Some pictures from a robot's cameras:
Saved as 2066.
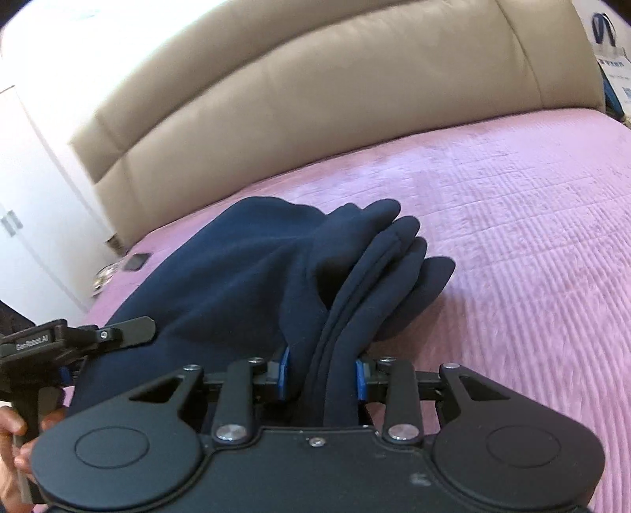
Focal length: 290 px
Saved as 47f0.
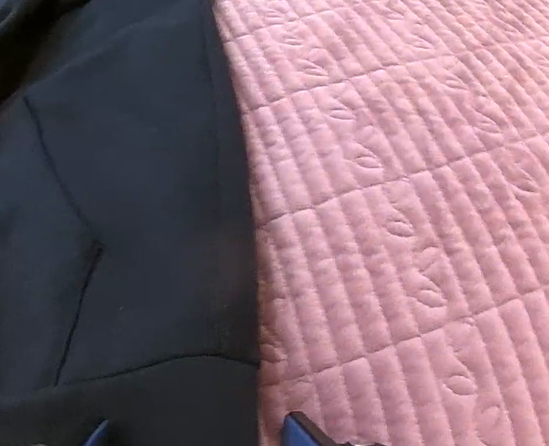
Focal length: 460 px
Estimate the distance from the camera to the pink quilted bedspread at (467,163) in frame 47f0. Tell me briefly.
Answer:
Depth: 19.5cm.
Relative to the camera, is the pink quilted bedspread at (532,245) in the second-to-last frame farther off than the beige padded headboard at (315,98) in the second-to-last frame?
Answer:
no
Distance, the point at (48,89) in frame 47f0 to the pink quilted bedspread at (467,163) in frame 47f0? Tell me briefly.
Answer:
Best guess: 25.6cm.
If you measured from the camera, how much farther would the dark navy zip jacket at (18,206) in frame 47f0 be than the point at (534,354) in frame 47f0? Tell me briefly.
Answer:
It's 5.2cm deeper.
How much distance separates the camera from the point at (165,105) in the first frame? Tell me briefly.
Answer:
Approximately 71.4cm.
